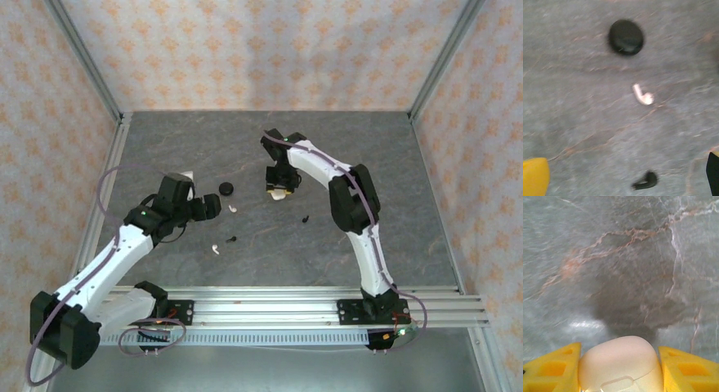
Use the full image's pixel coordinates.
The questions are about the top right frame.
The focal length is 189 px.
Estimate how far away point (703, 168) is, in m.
0.263
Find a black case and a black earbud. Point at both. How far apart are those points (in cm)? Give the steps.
Black case: pixel (626, 37), depth ≈ 23.9 cm
Black earbud: pixel (646, 180), depth ≈ 23.3 cm
Offset across the image ≈ 18.1 cm
Depth offset = 23.9 − 23.3 = 0.6 cm
Distance = √(offset across the image² + depth offset²) = √(18.1² + 0.6²) = 18.1 cm
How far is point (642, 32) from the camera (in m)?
0.251
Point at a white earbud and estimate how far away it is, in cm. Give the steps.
Position in the image: (642, 95)
Edges: (632, 88), (652, 103)
Size in the image = √((652 − 632)² + (103 − 88)²) = 25 px
Real size ≈ 3.3 cm
Distance from the camera = focal length × real size / size in the image = 189 × 3.3 / 25 = 24.9 cm
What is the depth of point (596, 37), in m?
0.246
